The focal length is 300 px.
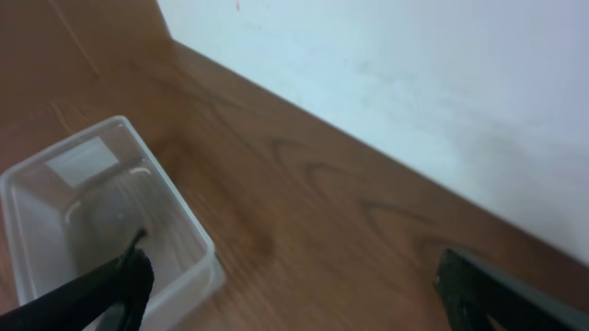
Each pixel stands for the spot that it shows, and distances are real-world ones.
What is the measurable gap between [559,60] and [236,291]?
0.418 m

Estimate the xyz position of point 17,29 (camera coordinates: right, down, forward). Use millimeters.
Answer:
(-546, -267, 590)

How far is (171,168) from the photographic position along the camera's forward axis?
53.3 centimetres

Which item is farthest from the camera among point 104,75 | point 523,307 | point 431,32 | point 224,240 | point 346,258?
point 104,75

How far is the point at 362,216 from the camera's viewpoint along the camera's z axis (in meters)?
0.436

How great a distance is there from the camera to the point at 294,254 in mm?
409

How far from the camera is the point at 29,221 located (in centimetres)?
40.1

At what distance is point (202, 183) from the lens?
0.506m

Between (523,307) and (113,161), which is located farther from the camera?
(113,161)

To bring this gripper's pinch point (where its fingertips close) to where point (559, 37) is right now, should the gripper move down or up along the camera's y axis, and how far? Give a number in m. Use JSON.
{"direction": "up", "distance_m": 0.142}

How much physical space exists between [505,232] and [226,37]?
601 mm

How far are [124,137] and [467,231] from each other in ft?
1.744

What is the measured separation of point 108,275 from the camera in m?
0.074

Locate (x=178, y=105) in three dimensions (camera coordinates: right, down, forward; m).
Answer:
(-0.248, -0.129, 0.649)

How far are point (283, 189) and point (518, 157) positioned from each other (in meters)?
0.311

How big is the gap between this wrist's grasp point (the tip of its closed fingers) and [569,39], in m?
0.308

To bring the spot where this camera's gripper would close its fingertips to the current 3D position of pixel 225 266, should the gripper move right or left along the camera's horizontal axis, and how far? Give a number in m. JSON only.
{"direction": "left", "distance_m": 0.090}

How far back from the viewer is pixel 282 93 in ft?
2.012

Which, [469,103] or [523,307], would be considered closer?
[523,307]

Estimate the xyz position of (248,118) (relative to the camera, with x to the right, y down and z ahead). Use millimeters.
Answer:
(-86, -92, 598)

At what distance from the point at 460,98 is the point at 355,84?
0.494ft

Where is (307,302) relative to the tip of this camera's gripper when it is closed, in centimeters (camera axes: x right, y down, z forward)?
(2.0, 13.7, 27.3)

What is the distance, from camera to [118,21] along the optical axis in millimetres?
699

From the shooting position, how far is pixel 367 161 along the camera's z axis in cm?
49.7

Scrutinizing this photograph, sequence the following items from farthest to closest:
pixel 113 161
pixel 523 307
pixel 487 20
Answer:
pixel 113 161
pixel 487 20
pixel 523 307

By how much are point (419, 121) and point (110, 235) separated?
488 millimetres

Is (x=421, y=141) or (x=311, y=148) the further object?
(x=311, y=148)
